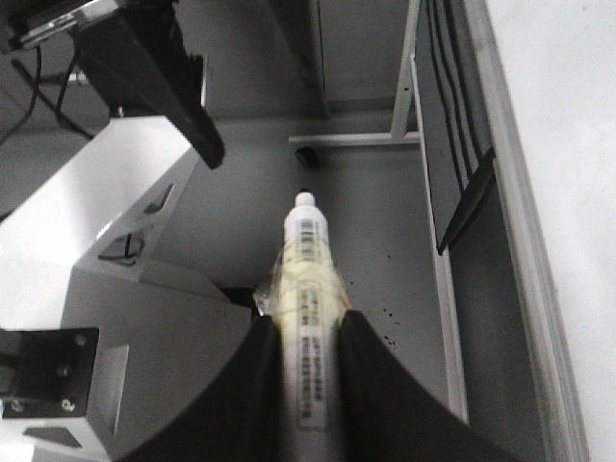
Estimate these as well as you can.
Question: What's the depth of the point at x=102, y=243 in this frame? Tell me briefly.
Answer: The point at x=102, y=243 sits 51.4 cm from the camera.

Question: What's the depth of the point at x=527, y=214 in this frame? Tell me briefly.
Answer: The point at x=527, y=214 sits 31.2 cm from the camera.

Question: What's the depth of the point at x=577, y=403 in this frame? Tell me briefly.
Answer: The point at x=577, y=403 sits 26.0 cm from the camera.

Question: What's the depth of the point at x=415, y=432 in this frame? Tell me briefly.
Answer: The point at x=415, y=432 sits 6.8 cm from the camera.

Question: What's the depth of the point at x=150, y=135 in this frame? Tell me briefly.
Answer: The point at x=150, y=135 sits 49.5 cm from the camera.

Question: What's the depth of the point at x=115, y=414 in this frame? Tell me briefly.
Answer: The point at x=115, y=414 sits 54.5 cm from the camera.

